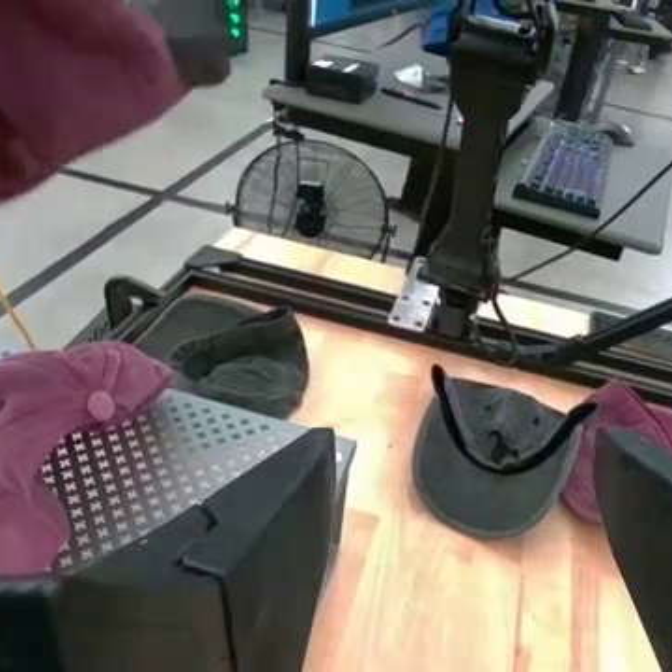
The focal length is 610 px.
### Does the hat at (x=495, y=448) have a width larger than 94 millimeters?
Yes.

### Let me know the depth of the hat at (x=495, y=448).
Around 659 millimeters.

